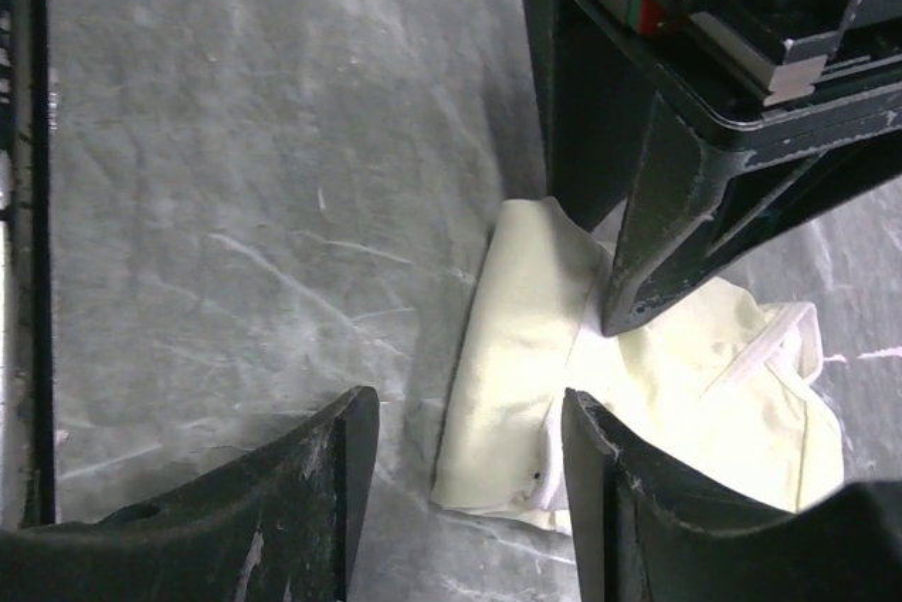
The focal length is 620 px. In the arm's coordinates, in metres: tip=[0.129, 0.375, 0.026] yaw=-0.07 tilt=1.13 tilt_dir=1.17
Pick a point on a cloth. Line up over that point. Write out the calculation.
Cloth: pixel (701, 376)
Spot straight below the gripper: (430, 407)
Error right in the picture ≈ 0.098 m
Error up in the picture ≈ 0.012 m
Picture right, in the arm's axes = (cos(yaw), sin(yaw)) = (cos(-0.07), sin(-0.07)) = (0.998, -0.070)
Picture up, in the arm's axes = (-sin(yaw), cos(yaw)) = (0.070, 0.998)
Move = error right × picture right + error up × picture up = 0.098 × (0.998, -0.070) + 0.012 × (0.070, 0.998) = (0.099, 0.005) m
Goal = tip + move = (0.129, 0.375) + (0.099, 0.005) = (0.228, 0.380) m
Distance to move = √(0.099² + 0.005²) = 0.099 m
Already lined up (within 0.02 m)? 0.099 ≥ 0.02, so no
